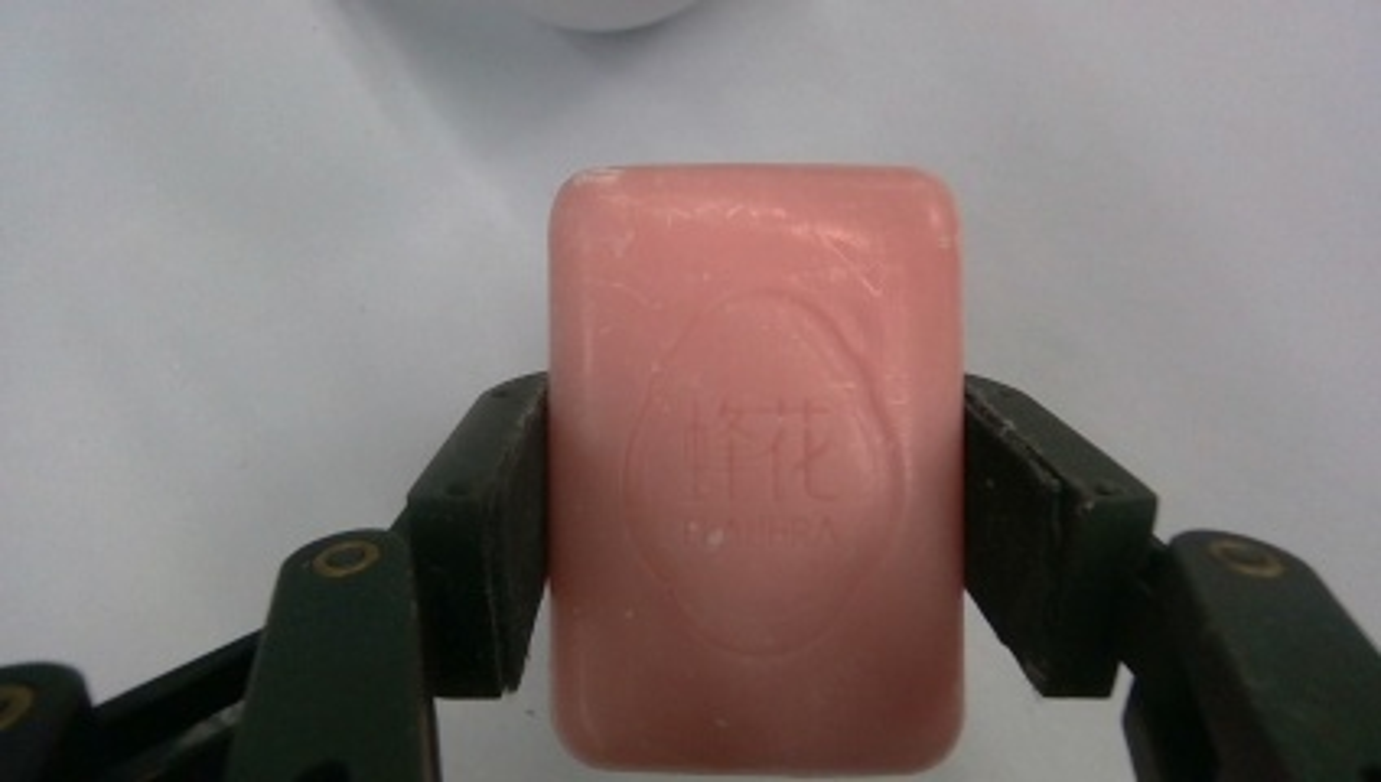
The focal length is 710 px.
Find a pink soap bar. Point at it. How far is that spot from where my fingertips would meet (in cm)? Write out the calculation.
Where the fingertips would meet: pixel (745, 431), depth: about 11.2 cm
Pink soap bar: pixel (760, 366), depth: about 7.6 cm
Forward = object depth - fingertip depth = 7.6 - 11.2 = -3.6 cm
Right of the fingertips: about -0.1 cm
Down from the fingertips: about -0.9 cm
Distance = sqrt(forward^2 + right^2 + down^2) = sqrt((-3.6)^2 + (-0.1)^2 + (-0.9)^2) = 3.7 cm
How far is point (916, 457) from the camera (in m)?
0.077
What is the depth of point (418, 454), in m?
0.149
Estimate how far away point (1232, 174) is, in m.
0.158
